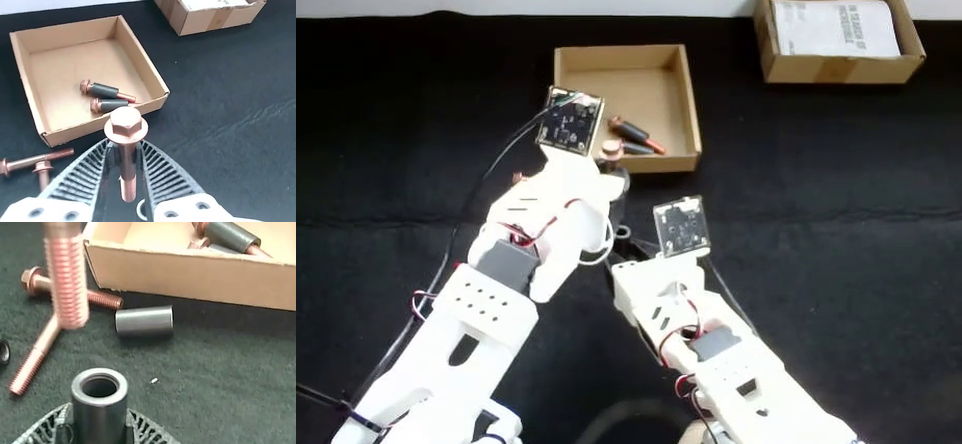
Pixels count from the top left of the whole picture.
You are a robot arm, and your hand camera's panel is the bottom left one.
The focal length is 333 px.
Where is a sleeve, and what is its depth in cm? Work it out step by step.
Position in the image: (98, 411)
Endpoints: (73, 420), (126, 420)
Size in the image = 126 - 73 = 53 px
Real size ~ 1.8 cm
Distance = focal length * real size / size in the image = 333 * 1.8 / 53 = 11.3 cm
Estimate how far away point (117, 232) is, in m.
0.241
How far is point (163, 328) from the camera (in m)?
0.203
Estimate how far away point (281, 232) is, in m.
0.231
